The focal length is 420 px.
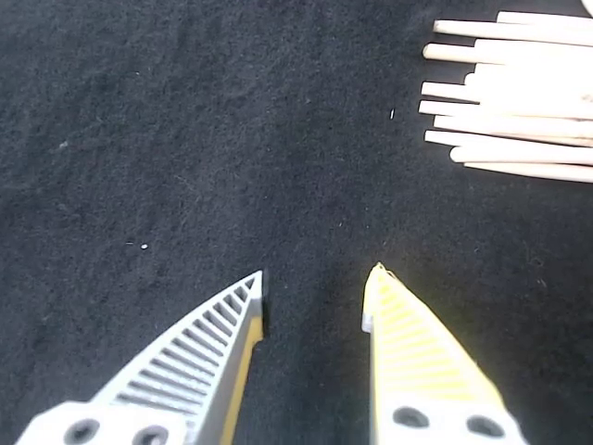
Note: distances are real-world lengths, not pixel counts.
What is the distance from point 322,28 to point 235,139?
0.063m

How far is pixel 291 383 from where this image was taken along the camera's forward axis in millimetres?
149

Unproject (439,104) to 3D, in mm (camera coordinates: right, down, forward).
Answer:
(61, -45, 168)

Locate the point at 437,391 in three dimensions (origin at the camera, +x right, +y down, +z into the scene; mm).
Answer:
(30, 35, 85)

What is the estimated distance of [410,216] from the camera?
160 mm

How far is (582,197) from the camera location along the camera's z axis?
153mm

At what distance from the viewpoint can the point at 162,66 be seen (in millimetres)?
191

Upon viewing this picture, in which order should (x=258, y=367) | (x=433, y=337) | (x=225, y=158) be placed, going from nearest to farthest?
(x=433, y=337)
(x=258, y=367)
(x=225, y=158)

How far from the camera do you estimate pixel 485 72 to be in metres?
0.168

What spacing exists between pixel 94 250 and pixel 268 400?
0.091 meters

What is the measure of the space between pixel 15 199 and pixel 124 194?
0.049m

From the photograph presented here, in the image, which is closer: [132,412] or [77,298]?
[132,412]

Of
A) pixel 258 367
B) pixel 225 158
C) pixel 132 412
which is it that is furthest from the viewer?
pixel 225 158

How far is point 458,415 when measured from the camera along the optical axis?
0.245 feet

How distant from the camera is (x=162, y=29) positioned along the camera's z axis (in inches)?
7.74

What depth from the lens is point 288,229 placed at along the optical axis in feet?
0.538

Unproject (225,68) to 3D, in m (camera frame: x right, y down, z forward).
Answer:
(-0.027, -0.066, 0.187)

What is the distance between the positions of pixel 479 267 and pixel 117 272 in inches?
5.42

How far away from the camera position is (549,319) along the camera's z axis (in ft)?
0.473

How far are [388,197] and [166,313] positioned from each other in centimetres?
9.6

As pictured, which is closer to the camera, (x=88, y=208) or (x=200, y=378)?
(x=200, y=378)

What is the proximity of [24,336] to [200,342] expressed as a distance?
0.105 m
